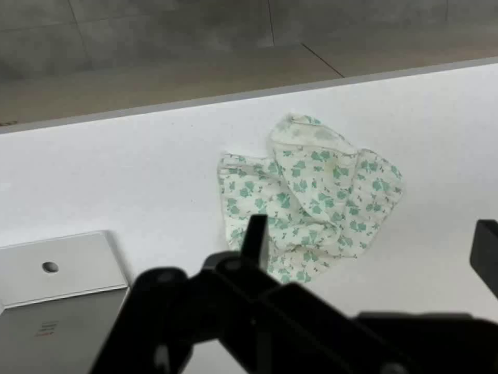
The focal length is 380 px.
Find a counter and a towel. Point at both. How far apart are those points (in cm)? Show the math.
Counter: at (486, 146), depth ≈ 56.1 cm
Towel: at (315, 179), depth ≈ 54.2 cm
Offset in the image plane ≈ 25.8 cm
Depth offset = 56.1 - 54.2 = 1.9 cm
Distance = √(offset in the image plane² + depth offset²) = √(25.8² + 1.9²) = 25.9 cm
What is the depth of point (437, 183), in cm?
57.8
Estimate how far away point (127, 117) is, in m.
0.48
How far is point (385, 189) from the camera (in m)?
0.57
